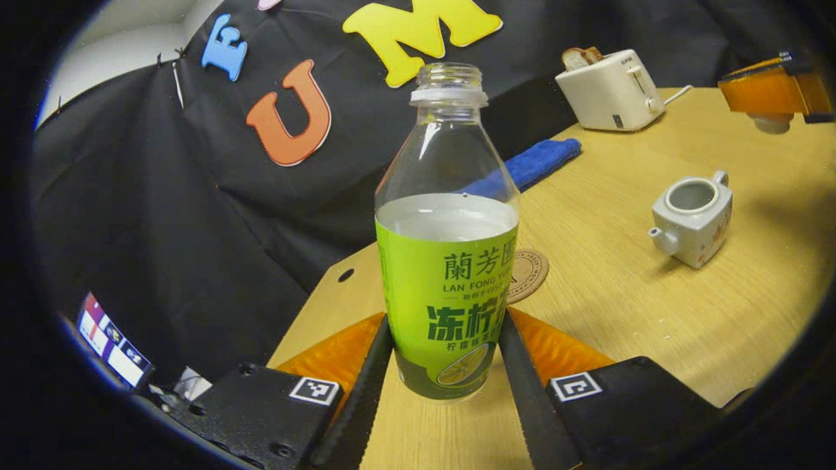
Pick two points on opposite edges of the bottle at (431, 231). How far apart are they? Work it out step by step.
True size: about 5.5 cm
Edge pixels: (376, 231), (517, 231)
Apparent size = 517 - 376 = 141 px
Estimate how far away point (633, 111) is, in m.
0.364
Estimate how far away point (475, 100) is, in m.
0.103
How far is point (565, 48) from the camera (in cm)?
52.2
